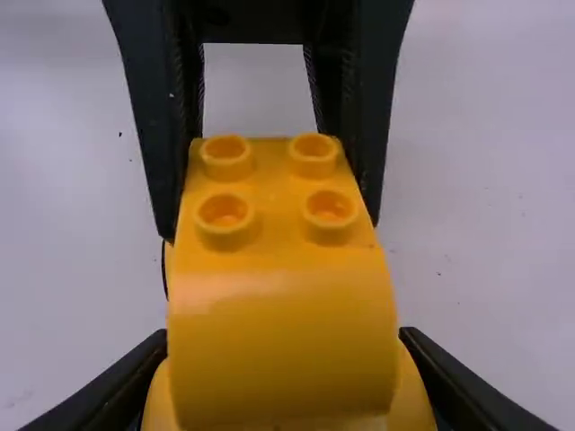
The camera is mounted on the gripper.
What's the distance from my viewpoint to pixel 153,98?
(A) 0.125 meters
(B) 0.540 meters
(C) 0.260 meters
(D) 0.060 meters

D

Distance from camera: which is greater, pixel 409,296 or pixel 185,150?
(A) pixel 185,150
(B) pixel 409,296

B

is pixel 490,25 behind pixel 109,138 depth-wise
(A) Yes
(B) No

A

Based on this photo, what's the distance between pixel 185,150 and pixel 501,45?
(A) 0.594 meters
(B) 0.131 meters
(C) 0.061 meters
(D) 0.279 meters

D

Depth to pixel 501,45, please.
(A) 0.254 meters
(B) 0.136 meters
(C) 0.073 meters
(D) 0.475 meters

A

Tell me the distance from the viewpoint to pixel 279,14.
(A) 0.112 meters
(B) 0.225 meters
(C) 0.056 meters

A

